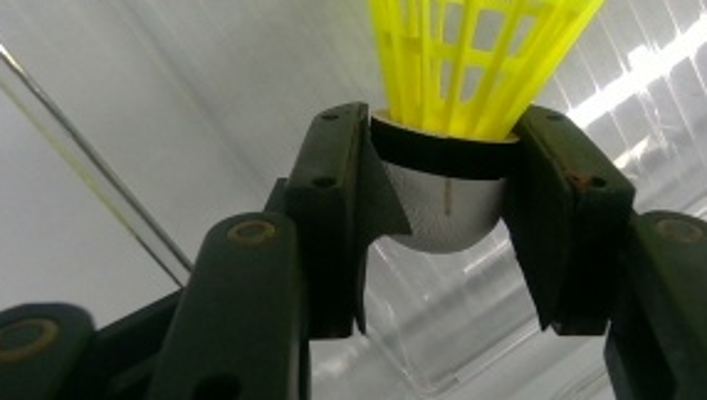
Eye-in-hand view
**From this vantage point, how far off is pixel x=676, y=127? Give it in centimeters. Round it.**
18 cm, roughly.

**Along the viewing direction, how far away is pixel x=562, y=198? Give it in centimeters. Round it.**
Pixel x=562, y=198 sits about 8 cm away.

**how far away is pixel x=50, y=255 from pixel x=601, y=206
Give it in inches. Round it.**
About 5 in.

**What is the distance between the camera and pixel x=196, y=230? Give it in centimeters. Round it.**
Somewhere near 14 cm.

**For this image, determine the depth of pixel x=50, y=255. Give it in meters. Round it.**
Its depth is about 0.14 m.

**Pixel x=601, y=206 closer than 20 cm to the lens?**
yes

